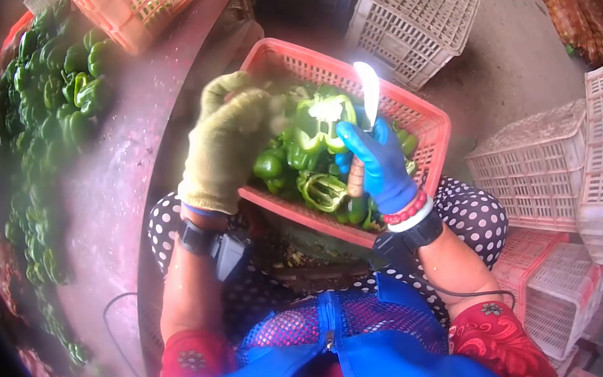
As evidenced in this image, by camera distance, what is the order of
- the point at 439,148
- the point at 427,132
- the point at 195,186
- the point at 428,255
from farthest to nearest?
the point at 427,132 → the point at 439,148 → the point at 428,255 → the point at 195,186

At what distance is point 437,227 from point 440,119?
35.1 centimetres

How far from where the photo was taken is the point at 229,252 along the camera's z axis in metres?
0.258

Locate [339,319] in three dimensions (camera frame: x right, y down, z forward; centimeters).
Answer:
(3.9, 15.0, 24.2)

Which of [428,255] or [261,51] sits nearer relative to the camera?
[428,255]

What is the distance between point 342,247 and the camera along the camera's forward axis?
0.752 meters

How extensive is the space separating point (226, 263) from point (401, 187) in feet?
0.743

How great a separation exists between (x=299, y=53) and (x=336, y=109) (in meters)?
0.302

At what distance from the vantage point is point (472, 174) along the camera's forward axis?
71.3 centimetres

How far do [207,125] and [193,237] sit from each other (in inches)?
5.03

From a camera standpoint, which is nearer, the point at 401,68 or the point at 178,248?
the point at 178,248

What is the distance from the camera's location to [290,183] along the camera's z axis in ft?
1.990

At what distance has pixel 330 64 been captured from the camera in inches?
19.67

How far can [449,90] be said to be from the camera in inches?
29.94

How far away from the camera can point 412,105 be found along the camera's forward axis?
0.495 meters

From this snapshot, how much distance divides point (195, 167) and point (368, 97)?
0.228 meters

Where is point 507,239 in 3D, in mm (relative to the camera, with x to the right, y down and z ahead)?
(863, 256, 725)

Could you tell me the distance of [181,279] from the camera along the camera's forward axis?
25.5 centimetres

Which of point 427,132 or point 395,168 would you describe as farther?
point 427,132

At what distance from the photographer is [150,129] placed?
405 mm

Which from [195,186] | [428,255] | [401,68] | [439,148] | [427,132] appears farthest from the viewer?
[401,68]

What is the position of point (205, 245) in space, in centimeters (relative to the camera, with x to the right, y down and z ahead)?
(-11.4, 6.9, 26.2)

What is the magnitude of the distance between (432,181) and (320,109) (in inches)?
13.56
